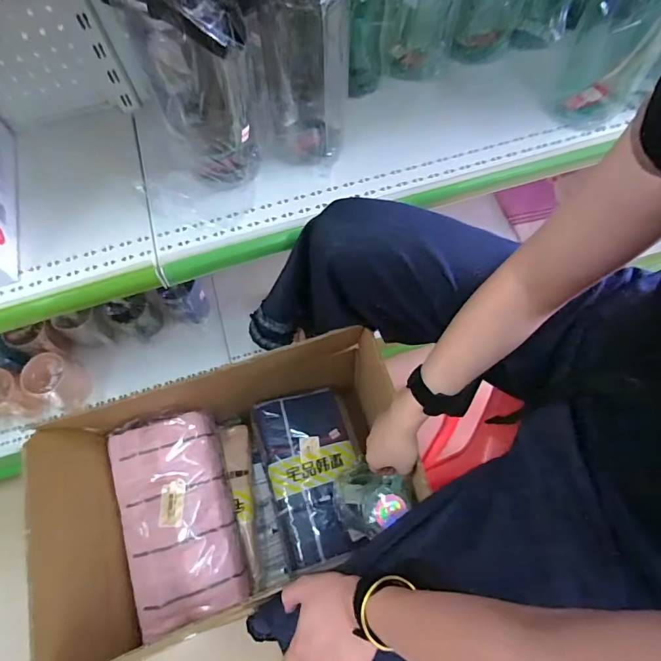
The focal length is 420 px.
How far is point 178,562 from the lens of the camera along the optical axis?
2.300ft

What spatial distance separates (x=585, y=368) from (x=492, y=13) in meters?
0.622

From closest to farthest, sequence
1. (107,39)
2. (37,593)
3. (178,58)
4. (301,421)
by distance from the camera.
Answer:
(178,58), (37,593), (107,39), (301,421)

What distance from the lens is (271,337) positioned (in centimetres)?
71.0

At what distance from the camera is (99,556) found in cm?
63.5

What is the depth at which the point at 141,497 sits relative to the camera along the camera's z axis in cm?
73.9

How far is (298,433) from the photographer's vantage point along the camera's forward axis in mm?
875

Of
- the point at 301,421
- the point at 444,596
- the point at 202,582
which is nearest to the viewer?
the point at 444,596

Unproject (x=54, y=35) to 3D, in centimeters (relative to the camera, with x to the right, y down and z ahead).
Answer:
(-39.2, -42.0, 59.5)

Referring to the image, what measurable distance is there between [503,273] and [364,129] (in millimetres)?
380

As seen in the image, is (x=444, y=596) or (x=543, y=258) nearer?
(x=444, y=596)

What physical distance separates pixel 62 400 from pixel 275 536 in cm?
52.6

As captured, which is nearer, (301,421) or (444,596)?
(444,596)

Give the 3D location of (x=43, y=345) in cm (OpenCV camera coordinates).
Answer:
(-58.8, 3.2, 85.7)

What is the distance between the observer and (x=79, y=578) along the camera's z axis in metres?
0.589

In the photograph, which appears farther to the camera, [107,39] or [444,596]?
[107,39]

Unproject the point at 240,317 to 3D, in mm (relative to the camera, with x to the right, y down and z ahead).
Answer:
(-209, -30, 968)

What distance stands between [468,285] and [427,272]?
0.159 ft

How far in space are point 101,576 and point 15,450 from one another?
0.436m

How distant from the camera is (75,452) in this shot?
27.94 inches

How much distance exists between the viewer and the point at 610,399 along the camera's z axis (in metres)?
0.431

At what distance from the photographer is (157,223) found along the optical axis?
0.595m

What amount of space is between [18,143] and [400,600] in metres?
0.855
